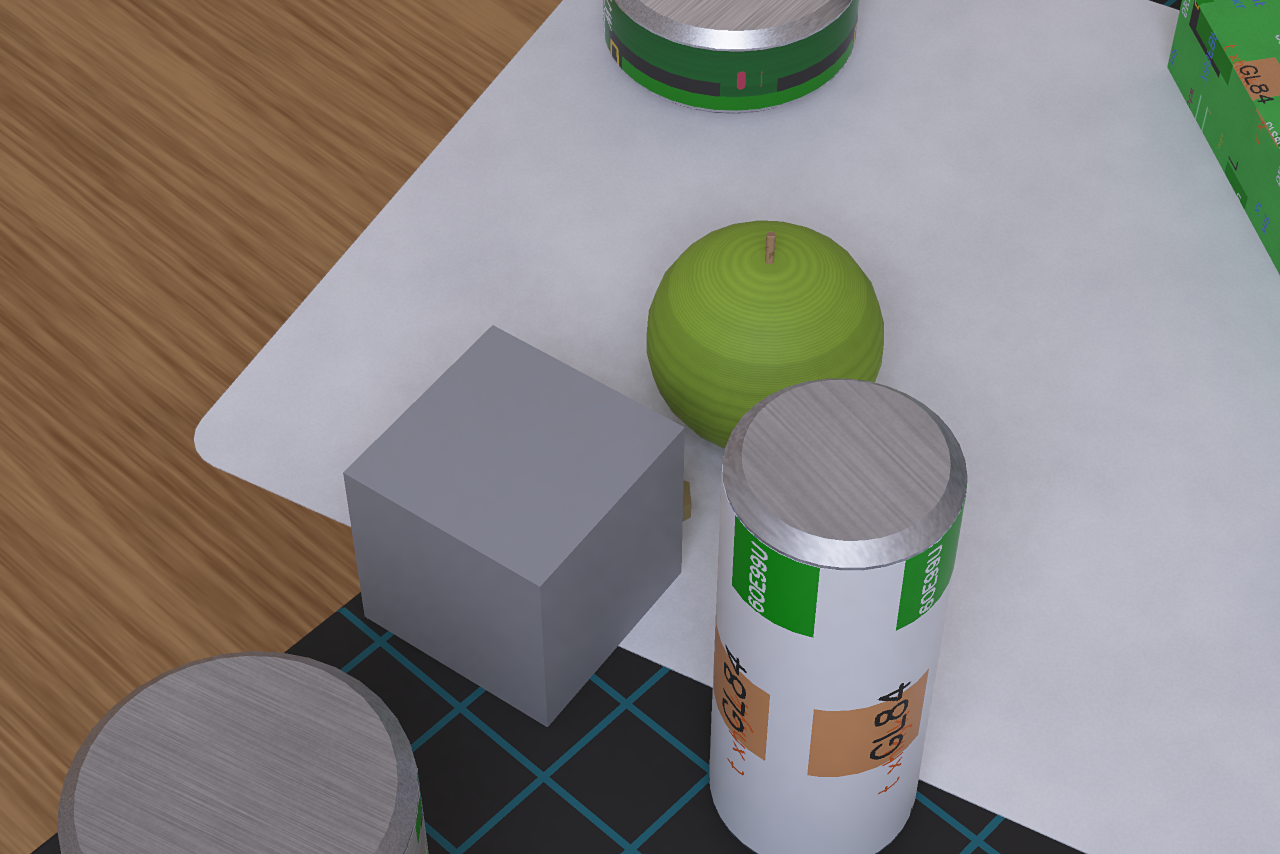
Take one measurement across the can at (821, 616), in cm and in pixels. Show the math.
Actual span ≈ 5.1 cm
Opposite edges: (716, 612), (944, 621)
Span in the image = √((944 − 716)² + (621 − 612)²) = 228 px
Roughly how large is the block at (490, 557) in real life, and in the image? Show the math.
Actual span ≈ 8.7 cm
Opposite edges: (431, 655), (598, 381)
Span in the image = √((598 − 431)² + (655 − 381)²) = 321 px
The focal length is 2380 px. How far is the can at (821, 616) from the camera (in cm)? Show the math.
Distance from the camera = focal length × actual span / span in the image = 2380 × 5.1 / 228 = 53.2 cm
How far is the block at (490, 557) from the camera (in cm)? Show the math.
Distance from the camera = focal length × actual span / span in the image = 2380 × 8.7 / 321 = 64.5 cm
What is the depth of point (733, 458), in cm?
51.5
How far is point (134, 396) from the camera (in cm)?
171.5
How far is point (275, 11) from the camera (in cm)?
199.0
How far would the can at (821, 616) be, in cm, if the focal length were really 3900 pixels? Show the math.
Distance from the camera = focal length × actual span / span in the image = 3900 × 5.1 / 228 = 87.2 cm
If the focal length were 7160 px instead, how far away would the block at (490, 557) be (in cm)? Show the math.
Distance from the camera = focal length × actual span / span in the image = 7160 × 8.7 / 321 = 194.1 cm
